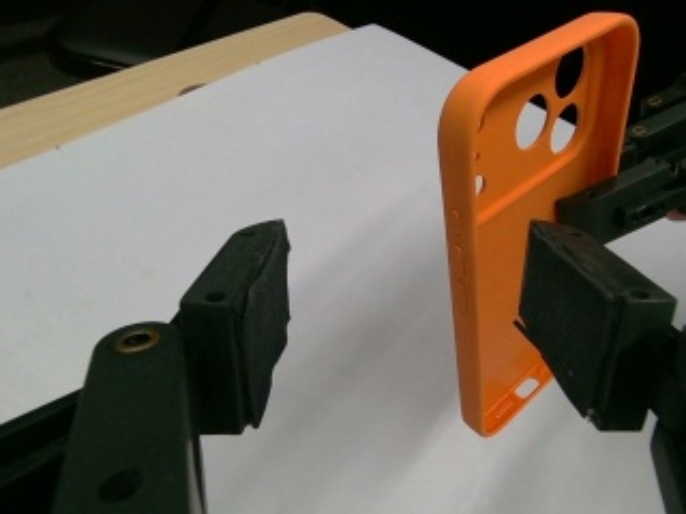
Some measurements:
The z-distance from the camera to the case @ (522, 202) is 0.151m.
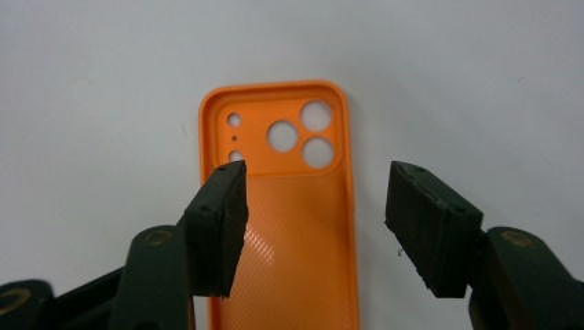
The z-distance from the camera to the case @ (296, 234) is 0.156m.
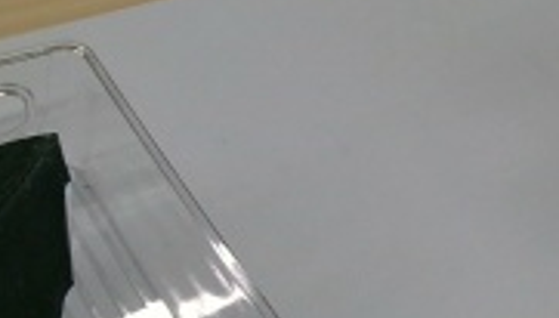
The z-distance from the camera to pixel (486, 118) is 0.401m.
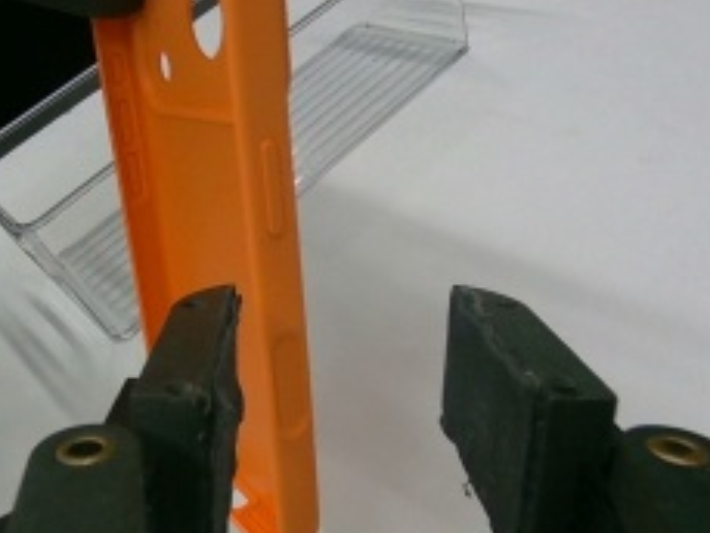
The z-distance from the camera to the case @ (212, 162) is 0.161m.
